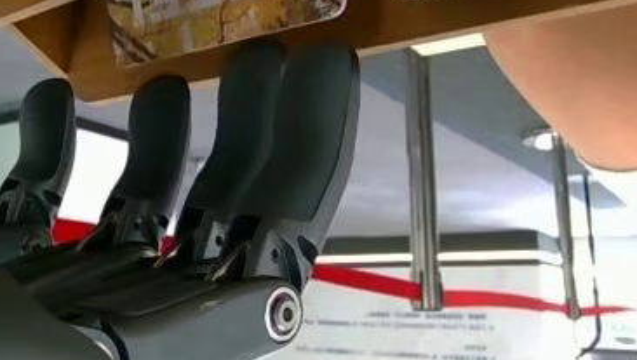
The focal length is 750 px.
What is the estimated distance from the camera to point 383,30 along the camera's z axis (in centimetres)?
14.5

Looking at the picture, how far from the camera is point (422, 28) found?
14.1cm

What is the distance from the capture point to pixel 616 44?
1.103 feet

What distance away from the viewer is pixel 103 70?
0.179 m

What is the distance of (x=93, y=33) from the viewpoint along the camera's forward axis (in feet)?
0.599
